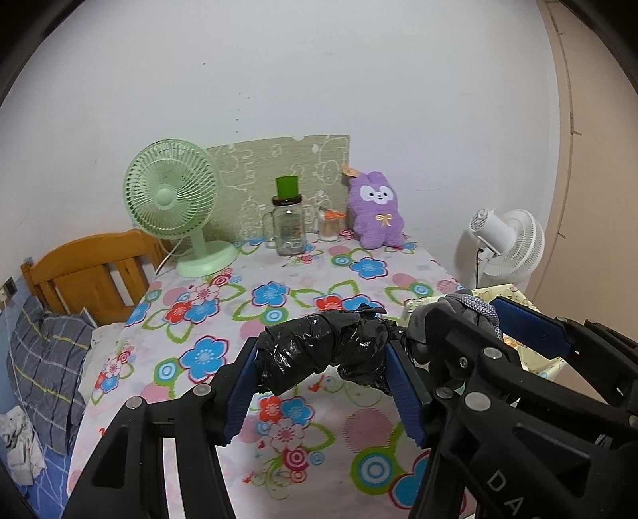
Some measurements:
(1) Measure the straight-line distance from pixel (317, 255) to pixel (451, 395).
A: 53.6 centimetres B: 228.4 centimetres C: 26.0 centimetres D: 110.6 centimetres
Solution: A
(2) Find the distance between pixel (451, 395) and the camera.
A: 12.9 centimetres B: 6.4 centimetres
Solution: B
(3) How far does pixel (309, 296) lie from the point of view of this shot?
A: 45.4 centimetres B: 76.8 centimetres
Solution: A
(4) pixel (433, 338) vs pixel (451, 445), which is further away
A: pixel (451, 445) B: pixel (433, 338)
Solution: B
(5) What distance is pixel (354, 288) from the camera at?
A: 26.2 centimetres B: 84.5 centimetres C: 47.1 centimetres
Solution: C
